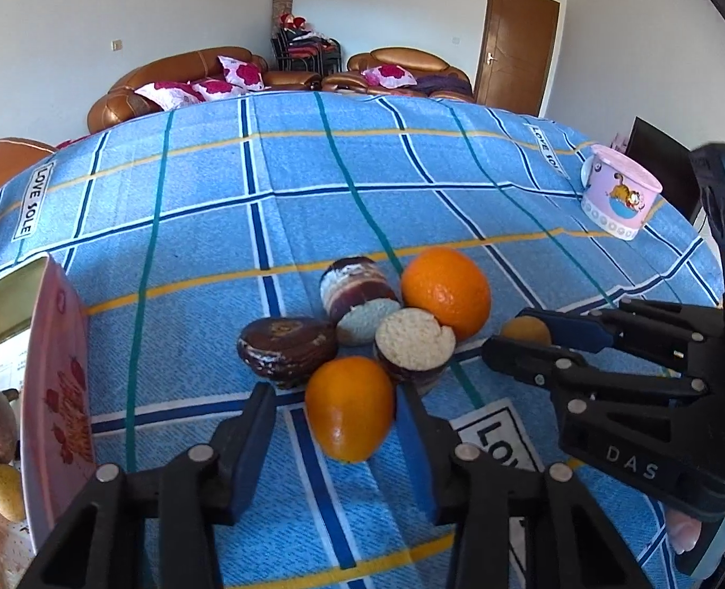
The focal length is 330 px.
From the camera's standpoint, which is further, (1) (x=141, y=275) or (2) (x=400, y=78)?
(2) (x=400, y=78)

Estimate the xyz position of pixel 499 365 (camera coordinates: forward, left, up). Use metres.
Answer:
(0.144, -0.067, -0.033)

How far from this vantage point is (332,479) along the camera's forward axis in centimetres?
10.7

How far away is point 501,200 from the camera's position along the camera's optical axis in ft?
0.915

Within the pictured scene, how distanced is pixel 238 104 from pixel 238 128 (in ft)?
0.142

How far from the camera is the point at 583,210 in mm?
323

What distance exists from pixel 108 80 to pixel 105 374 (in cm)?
266.4

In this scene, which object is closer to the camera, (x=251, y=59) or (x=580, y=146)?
(x=580, y=146)

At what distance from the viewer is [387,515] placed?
0.321ft

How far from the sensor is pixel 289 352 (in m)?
0.119

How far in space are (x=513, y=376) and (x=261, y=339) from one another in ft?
0.371

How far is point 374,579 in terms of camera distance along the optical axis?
80mm

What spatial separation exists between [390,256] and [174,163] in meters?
0.202

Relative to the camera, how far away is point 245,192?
0.227 metres

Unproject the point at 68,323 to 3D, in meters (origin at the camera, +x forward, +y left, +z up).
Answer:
(0.114, 0.149, -0.013)

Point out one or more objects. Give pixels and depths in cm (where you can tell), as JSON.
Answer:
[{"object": "blue checked tablecloth", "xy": [290, 169], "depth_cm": 24.7}, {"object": "pink cartoon cup", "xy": [619, 199]}, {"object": "pink tin", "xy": [54, 371]}]

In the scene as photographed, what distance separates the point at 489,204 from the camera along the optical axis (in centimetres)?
26.8

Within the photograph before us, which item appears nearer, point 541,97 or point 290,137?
point 290,137
